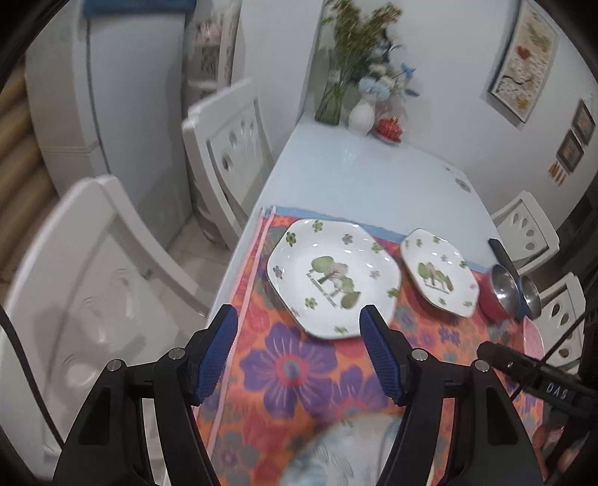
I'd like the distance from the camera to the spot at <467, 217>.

22.4 inches

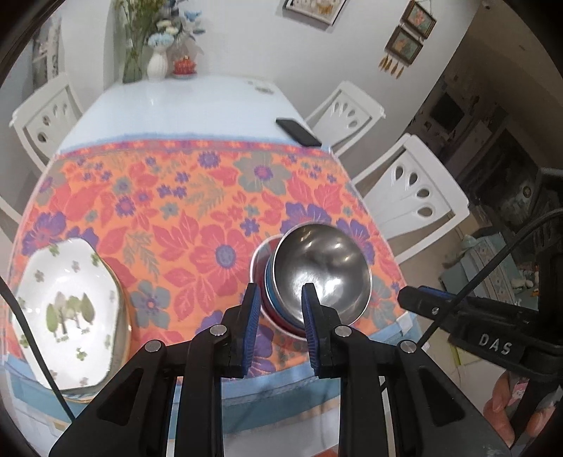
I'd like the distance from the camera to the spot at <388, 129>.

52.6 inches

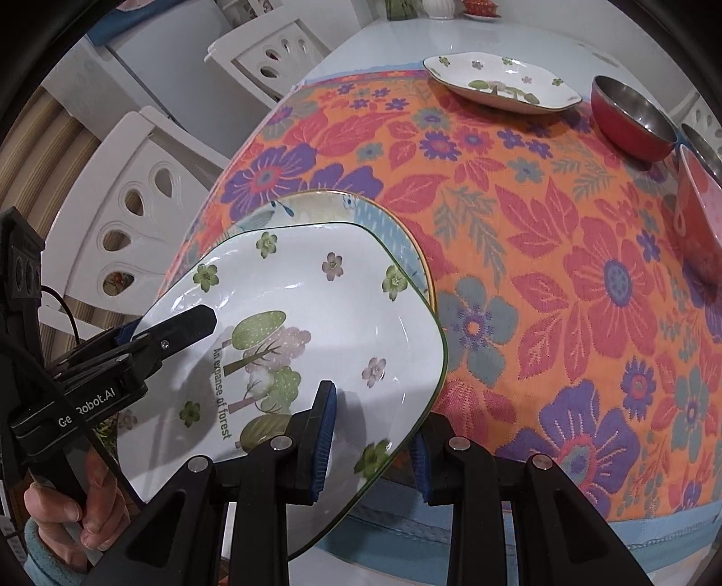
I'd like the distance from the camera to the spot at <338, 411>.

5.1 inches

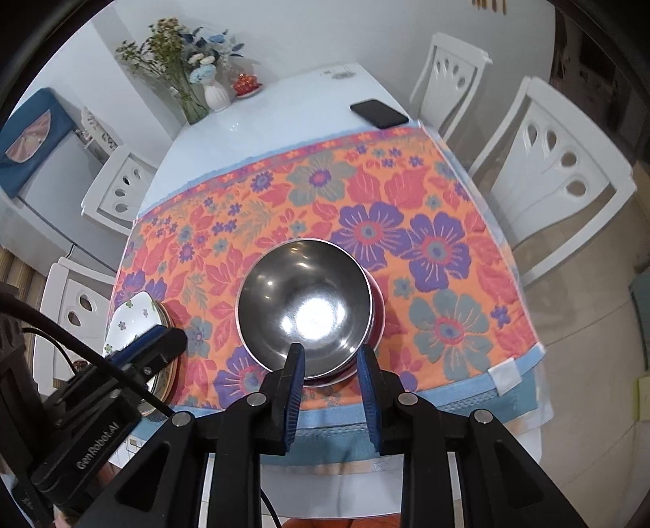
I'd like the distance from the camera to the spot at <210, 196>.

18.0 inches

